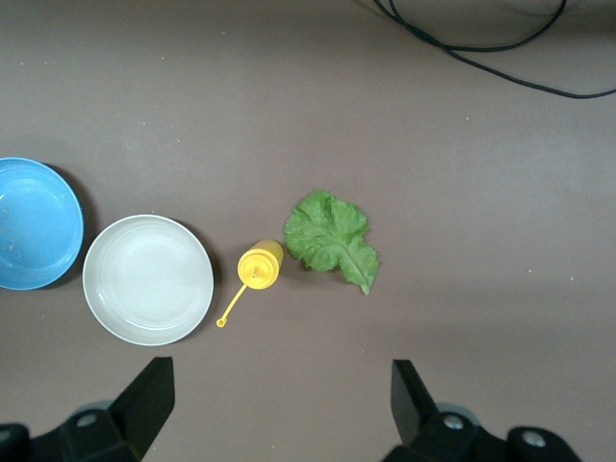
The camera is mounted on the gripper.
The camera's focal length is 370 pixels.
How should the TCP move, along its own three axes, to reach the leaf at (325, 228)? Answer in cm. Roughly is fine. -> Relative to the gripper's fingertips, the leaf at (325, 228) is positioned 4 cm right, 2 cm up and 40 cm forward.
